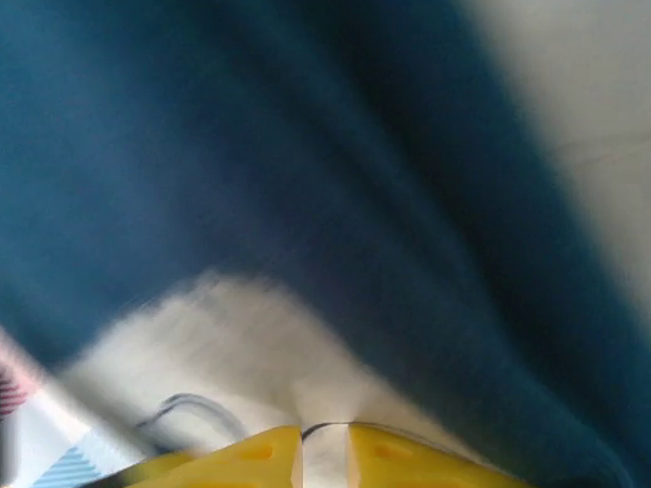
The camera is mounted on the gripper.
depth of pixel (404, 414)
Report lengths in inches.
3.4 inches.
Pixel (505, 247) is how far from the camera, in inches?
The camera is 2.7 inches from pixel (505, 247).
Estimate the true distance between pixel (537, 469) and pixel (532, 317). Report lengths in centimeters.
Roughly 2.6 centimeters in a straight line.
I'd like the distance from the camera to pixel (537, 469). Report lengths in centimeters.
7.7 centimeters.
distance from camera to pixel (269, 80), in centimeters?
I'd say 7.1 centimeters.
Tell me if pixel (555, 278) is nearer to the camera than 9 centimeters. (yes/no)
yes
